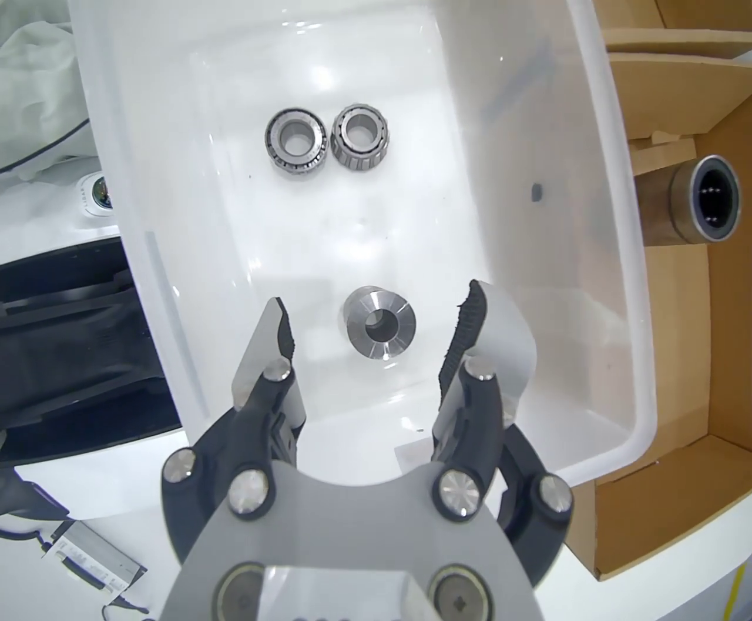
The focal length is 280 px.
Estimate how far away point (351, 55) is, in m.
0.180
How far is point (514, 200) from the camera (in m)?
0.165
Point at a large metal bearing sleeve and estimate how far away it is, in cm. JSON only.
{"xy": [356, 122], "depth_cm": 17.5}
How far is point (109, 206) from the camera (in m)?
0.370
